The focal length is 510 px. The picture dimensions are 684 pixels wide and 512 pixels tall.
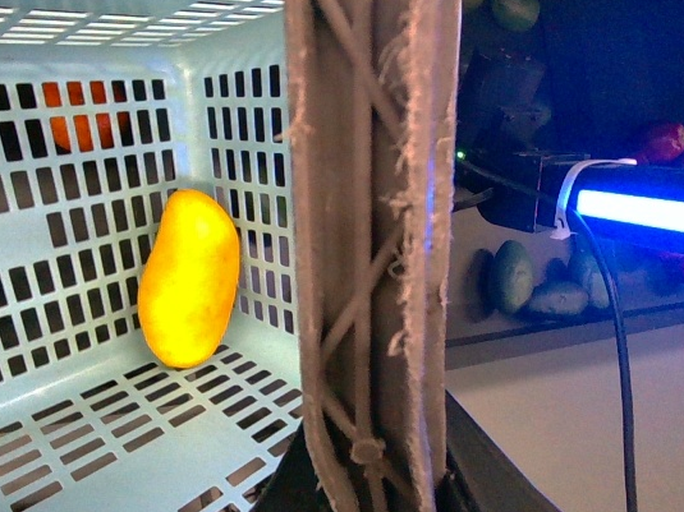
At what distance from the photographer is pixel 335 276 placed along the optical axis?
6.8 centimetres

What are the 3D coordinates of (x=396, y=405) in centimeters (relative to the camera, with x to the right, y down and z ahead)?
(0.7, 1.9, 6.6)

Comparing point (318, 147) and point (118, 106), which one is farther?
point (118, 106)

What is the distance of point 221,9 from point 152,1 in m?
0.04

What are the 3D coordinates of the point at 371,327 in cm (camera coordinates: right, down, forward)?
(0.4, 0.9, 6.7)

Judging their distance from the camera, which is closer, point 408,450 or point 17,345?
point 408,450

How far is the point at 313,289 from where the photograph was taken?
0.07 m

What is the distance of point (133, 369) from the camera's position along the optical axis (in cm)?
32.5

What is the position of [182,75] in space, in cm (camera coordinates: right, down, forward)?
(-10.1, -11.3, 32.0)

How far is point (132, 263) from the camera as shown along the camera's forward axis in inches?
12.96

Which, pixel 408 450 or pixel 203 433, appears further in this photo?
pixel 203 433

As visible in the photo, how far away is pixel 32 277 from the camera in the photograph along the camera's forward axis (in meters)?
0.29

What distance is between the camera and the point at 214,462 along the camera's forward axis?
25.0cm

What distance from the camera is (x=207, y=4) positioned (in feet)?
0.71

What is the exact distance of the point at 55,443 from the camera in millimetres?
262

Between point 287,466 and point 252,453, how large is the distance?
0.20 meters

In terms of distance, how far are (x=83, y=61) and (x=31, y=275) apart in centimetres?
12.4

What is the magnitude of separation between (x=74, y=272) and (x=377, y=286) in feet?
0.95

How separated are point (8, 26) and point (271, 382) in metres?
0.23

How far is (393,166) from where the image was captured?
0.07m

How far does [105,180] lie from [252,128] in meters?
0.10
